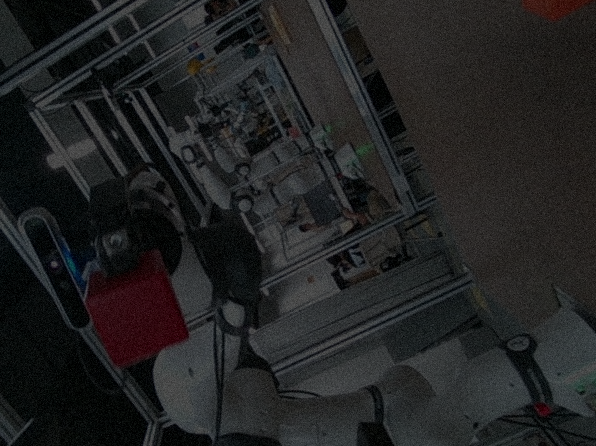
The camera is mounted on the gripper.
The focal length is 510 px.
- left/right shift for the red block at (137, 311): 0.073 m to the left
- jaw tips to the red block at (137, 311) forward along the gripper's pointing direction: 0.237 m
